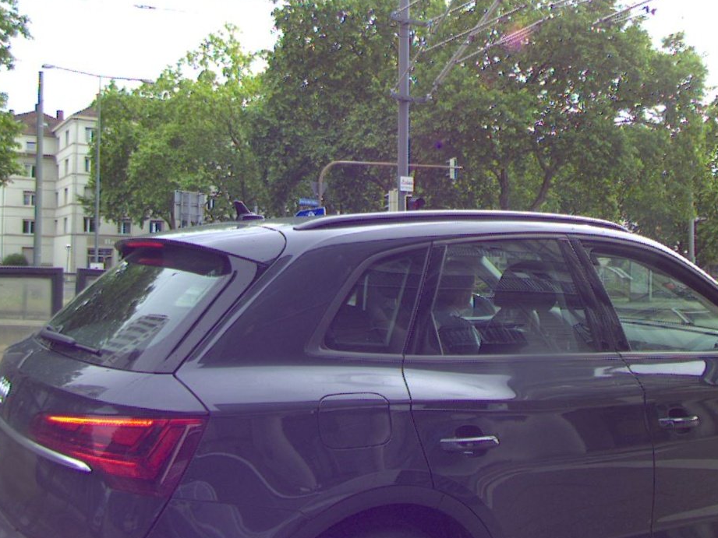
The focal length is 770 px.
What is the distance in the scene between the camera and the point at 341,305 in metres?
2.43

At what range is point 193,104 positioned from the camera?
193 feet

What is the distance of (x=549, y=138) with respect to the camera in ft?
127

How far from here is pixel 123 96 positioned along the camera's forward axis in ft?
208

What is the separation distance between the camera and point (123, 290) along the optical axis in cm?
310

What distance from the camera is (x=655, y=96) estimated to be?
140ft

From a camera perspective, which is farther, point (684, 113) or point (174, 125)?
point (174, 125)

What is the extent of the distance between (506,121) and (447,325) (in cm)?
3436

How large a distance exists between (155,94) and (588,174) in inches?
1193

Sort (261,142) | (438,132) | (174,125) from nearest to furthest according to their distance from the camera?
(438,132), (261,142), (174,125)

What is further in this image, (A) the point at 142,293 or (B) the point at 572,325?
(A) the point at 142,293

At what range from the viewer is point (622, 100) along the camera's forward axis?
4862cm

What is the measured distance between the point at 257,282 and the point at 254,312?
0.43 ft

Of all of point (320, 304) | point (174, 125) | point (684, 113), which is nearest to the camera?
point (320, 304)

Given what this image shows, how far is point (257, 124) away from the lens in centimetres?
4391

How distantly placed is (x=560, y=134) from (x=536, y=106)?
7.24 metres

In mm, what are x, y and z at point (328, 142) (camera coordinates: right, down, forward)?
(-1781, -7007, 44198)

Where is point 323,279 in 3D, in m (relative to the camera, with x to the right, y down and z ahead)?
(-0.11, 0.03, 2.31)

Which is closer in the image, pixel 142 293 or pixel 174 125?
pixel 142 293

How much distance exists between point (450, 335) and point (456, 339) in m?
0.08

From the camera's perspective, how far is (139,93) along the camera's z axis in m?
67.0

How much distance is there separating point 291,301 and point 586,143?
36745 mm

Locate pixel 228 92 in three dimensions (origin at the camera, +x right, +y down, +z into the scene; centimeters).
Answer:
(-884, -1147, 5132)
